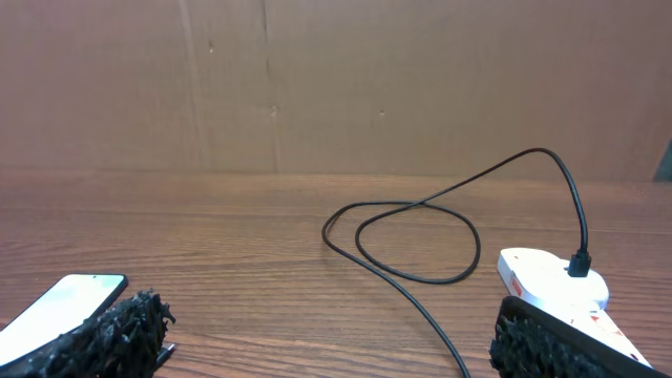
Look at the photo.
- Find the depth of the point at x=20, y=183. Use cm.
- Estimated at 63.3 cm.
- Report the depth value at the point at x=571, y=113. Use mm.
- It's roughly 549 mm from the lens.
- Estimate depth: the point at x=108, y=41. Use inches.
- The point at x=108, y=41 sits about 22.7 in away.
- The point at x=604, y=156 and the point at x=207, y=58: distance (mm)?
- Somewhere around 695 mm.
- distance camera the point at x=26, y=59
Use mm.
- 605 mm or so.
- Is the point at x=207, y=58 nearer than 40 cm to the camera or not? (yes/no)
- No
